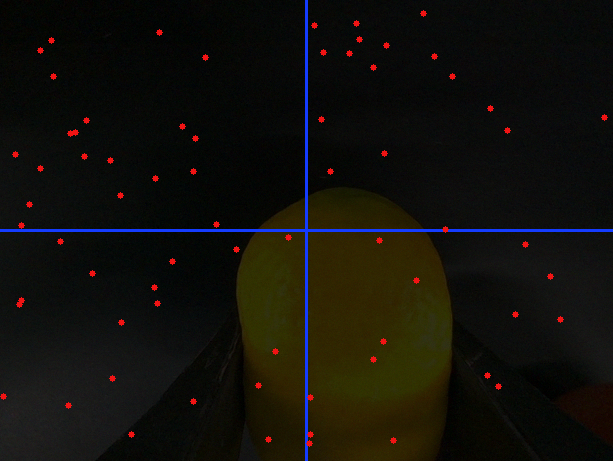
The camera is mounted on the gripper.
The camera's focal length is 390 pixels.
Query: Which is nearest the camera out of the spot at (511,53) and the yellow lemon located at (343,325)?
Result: the yellow lemon located at (343,325)
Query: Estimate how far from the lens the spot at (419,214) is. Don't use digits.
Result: six inches
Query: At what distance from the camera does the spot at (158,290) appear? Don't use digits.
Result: five inches
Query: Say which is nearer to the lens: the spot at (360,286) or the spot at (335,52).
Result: the spot at (360,286)
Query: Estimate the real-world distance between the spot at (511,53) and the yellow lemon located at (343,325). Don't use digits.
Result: five inches
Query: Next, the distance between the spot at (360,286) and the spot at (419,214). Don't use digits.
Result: three inches
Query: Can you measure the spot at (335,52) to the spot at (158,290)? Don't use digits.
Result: four inches
